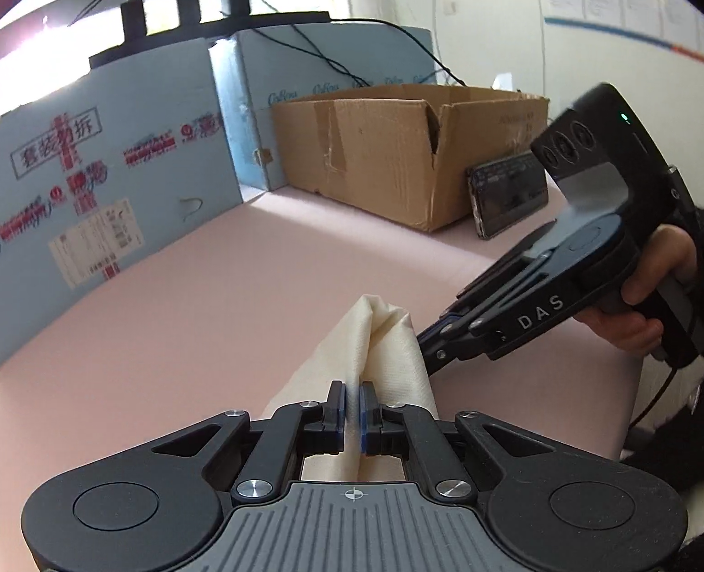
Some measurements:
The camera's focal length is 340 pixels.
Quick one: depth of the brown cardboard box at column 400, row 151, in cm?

31.4 centimeters.

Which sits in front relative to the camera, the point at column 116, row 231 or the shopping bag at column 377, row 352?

It's the shopping bag at column 377, row 352.

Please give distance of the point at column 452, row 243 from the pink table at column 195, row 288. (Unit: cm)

The distance is about 26.9 centimeters.

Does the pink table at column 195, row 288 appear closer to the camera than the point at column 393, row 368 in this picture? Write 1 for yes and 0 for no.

0

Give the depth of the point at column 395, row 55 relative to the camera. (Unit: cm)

Estimated at 57.2 centimeters.

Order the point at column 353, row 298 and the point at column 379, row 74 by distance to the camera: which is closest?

That's the point at column 353, row 298.

